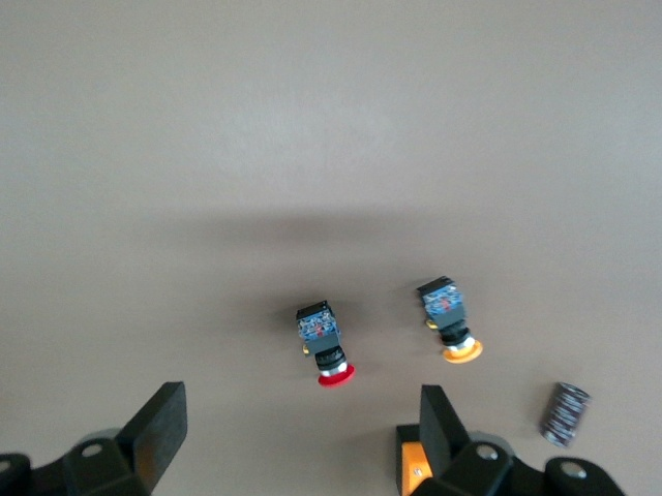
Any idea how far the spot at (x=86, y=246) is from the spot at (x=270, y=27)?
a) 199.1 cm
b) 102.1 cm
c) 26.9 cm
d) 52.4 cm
c) 26.9 cm
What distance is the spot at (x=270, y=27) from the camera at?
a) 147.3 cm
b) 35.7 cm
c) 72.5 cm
b) 35.7 cm
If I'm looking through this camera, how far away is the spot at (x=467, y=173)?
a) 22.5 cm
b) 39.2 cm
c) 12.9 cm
b) 39.2 cm
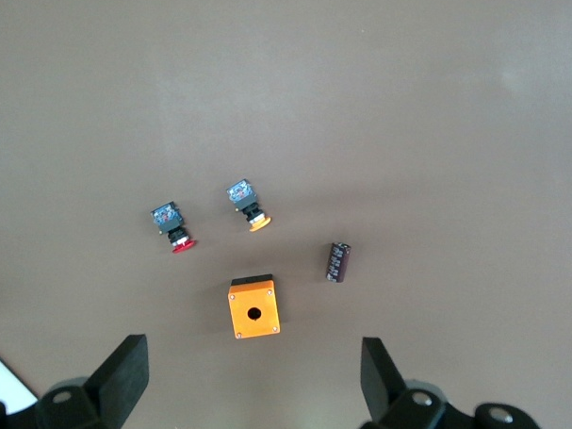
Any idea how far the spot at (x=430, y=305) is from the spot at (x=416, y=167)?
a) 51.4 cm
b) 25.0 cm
b) 25.0 cm
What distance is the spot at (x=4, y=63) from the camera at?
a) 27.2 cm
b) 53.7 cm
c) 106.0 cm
b) 53.7 cm
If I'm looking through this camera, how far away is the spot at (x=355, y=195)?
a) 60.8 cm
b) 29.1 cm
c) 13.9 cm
a) 60.8 cm
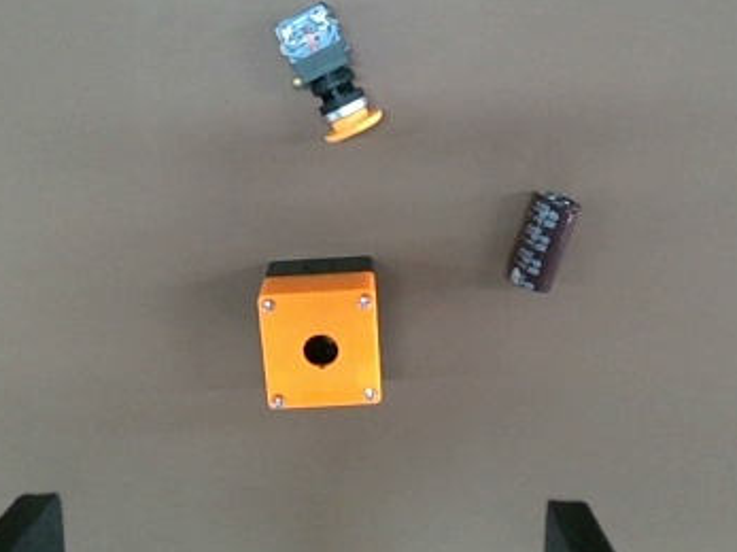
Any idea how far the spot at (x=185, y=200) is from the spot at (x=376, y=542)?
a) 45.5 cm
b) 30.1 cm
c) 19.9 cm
b) 30.1 cm
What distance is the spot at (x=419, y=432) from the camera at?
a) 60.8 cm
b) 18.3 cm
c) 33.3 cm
a) 60.8 cm
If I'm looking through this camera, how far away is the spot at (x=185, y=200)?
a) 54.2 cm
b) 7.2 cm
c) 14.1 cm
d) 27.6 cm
a) 54.2 cm
